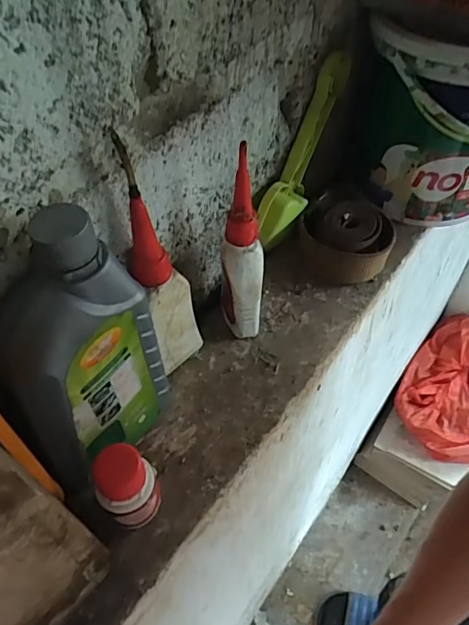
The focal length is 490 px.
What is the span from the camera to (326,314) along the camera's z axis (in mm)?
497

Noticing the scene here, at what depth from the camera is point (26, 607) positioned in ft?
0.825

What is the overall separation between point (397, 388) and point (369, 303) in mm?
771

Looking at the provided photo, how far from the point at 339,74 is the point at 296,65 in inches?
2.45

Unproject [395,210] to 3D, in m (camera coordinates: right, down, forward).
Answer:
(0.187, -0.118, 0.573)

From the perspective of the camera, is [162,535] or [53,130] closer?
[53,130]

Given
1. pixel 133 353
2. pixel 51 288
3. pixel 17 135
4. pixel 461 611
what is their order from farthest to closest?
pixel 461 611
pixel 133 353
pixel 51 288
pixel 17 135

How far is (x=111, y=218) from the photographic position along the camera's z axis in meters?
0.342

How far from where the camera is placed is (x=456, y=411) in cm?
115.9

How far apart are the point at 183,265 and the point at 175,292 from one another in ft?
0.242

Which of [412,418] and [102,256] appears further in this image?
[412,418]

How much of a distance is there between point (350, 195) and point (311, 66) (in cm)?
15.3

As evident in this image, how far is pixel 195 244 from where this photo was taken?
0.458m

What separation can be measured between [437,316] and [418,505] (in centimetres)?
48.5

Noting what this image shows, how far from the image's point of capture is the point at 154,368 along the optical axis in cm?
37.7

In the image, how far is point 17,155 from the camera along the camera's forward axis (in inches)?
10.16

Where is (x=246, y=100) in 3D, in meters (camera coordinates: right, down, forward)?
(0.010, -0.173, 0.404)

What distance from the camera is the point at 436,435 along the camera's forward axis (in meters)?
1.150

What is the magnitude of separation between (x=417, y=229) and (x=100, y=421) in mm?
422

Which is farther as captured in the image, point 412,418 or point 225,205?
point 412,418

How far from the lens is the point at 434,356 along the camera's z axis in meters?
1.243

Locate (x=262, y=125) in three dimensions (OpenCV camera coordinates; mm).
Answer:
(26, -168, 445)

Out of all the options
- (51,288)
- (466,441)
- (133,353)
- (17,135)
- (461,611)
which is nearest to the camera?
(17,135)
